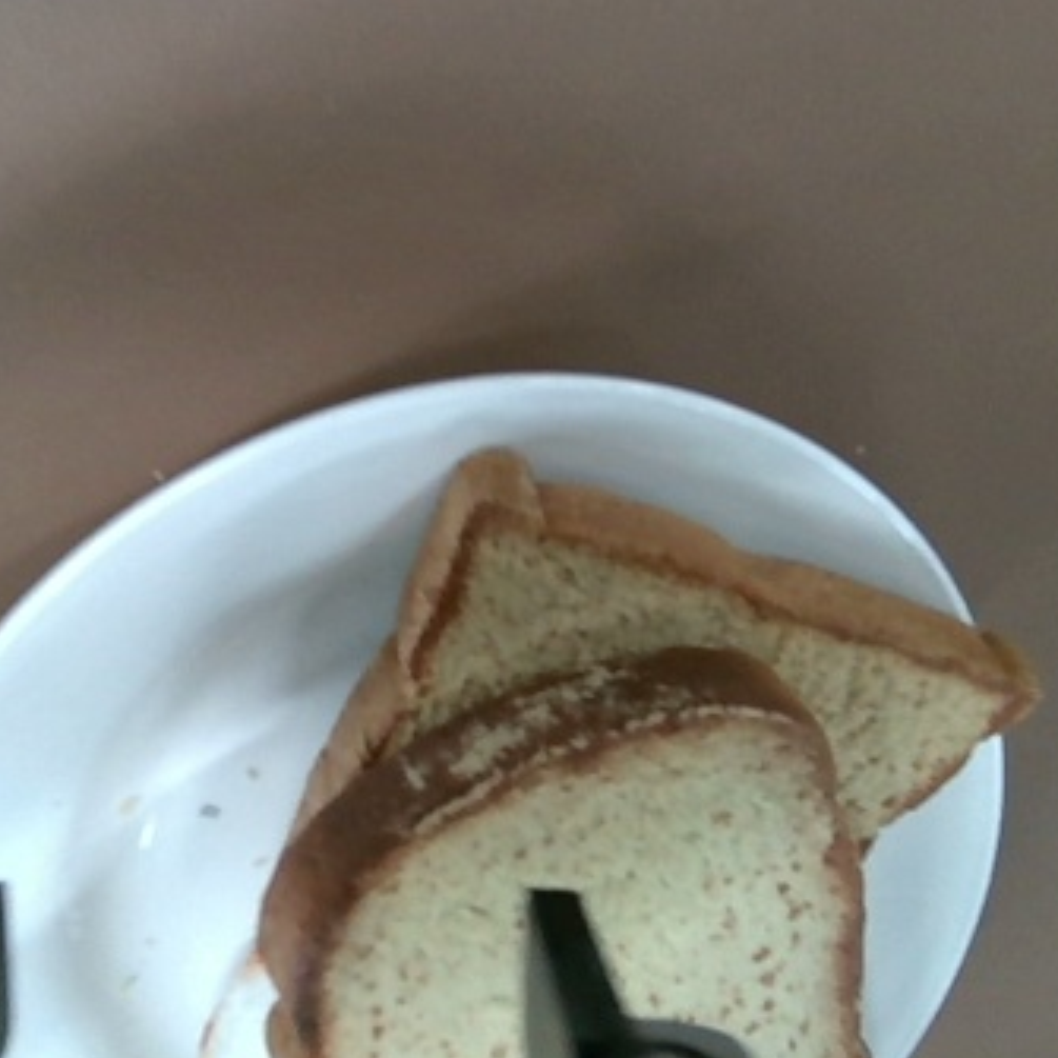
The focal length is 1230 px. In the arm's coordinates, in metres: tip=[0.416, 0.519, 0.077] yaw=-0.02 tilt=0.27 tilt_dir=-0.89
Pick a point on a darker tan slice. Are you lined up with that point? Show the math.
Darker tan slice: pixel (727, 642)
Spot straight below the gripper: (226, 697)
Error right in the picture ≈ 0.084 m
Error up in the picture ≈ 0.018 m
Picture right, in the arm's axes = (cos(yaw), sin(yaw)) = (cos(-0.02), sin(-0.02)) = (1.000, -0.020)
Picture up, in the arm's axes = (-sin(yaw), cos(yaw)) = (0.020, 1.000)
Move = error right * picture right + error up * picture up = 0.084 * (1.000, -0.020) + 0.018 * (0.020, 1.000) = (0.084, 0.016) m
New position = tip + move = (0.416, 0.519) + (0.084, 0.016) = (0.500, 0.535) m
Distance to move = sqrt(0.084^2 + 0.016^2) = 0.086 m
Lined up (within 0.02 m)? 0.086 >= 0.02, so no
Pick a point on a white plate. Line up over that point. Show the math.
White plate: pixel (124, 721)
Spot straight below the gripper: (226, 697)
Error right in the picture ≈ -0.020 m
Error up in the picture ≈ 0.000 m
Picture right, in the arm's axes = (cos(yaw), sin(yaw)) = (cos(-0.02), sin(-0.02)) = (1.000, -0.020)
Picture up, in the arm's axes = (-sin(yaw), cos(yaw)) = (0.020, 1.000)
Move = error right * picture right + error up * picture up = -0.020 * (1.000, -0.020) + 0.000 * (0.020, 1.000) = (-0.020, 0.000) m
New position = tip + move = (0.416, 0.519) + (-0.020, 0.000) = (0.396, 0.519) m
Distance to move = sqrt((-0.020)^2 + 0.000^2) = 0.02000 m
Lined up before moving (within 0.02 m)? 0.02000 >= 0.02, so no
